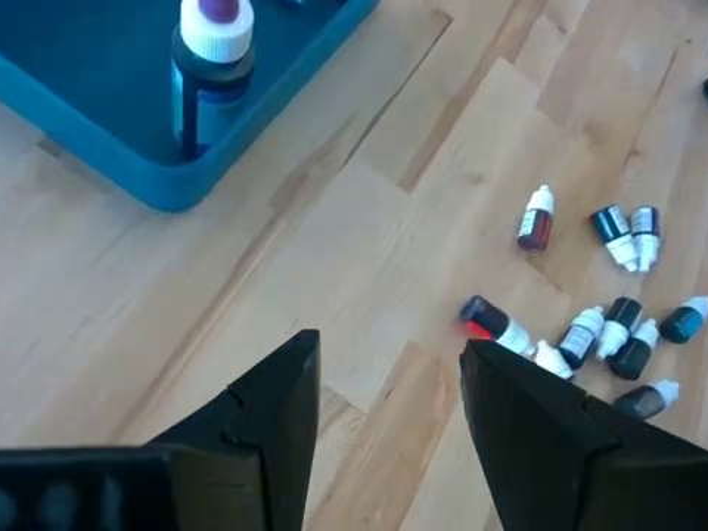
The horizontal offset in the image from the tool tip to the red-labelled bottle at column 540, row 211 is 111 mm to the right.
The distance from the fingertips to the white cap at column 219, row 42 is 145 mm.
Moving straight along its axis, the tool tip reaches the level of the red-labelled bottle at column 540, row 211 after 208 mm.
